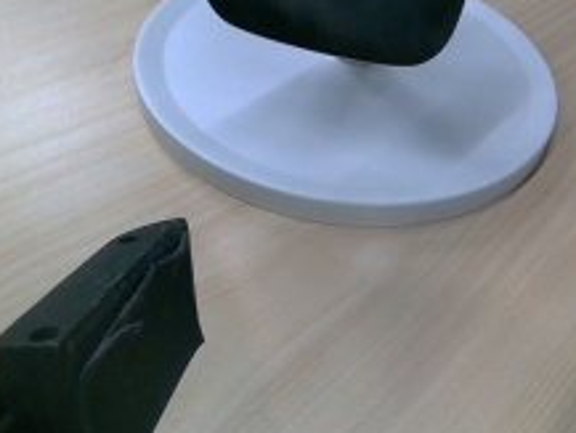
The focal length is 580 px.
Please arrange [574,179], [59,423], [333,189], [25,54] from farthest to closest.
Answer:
[25,54] → [574,179] → [333,189] → [59,423]

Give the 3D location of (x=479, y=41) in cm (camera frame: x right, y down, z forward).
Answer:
(10.4, -9.6, 30.2)

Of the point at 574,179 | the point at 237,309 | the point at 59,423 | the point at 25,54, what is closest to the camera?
the point at 59,423

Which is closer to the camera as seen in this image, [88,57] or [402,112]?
[402,112]

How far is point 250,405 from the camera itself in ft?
0.59

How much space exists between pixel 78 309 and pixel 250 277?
13.7 centimetres

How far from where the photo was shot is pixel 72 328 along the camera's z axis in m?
0.07

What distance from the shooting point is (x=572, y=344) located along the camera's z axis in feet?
0.63

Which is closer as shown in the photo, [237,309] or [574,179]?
[237,309]

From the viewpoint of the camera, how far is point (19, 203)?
9.06 inches

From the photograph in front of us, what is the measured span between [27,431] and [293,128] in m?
0.19

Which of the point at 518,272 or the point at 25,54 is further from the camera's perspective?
the point at 25,54

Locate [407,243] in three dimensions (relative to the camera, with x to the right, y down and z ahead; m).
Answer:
(0.047, 0.010, 0.222)

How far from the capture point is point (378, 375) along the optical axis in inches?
7.29

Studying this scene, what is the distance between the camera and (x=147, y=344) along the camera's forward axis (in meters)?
0.09

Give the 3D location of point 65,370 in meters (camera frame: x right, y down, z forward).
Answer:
(-0.024, 0.017, 0.067)

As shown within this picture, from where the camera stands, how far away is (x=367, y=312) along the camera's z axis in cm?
20.1

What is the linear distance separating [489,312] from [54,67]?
8.92 inches

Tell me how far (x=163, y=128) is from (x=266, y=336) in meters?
0.10

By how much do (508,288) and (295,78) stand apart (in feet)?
0.45

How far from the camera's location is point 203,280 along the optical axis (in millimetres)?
209

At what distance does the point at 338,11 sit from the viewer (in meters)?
0.20

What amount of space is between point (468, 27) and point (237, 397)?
0.24 meters
